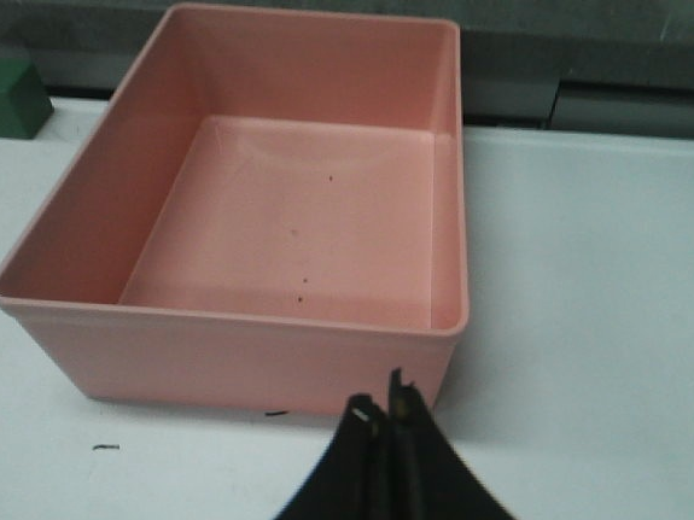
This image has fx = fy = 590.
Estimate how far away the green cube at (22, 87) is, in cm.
50.8
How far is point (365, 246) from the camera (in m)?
0.462
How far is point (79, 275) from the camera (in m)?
0.368
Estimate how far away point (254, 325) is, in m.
0.290
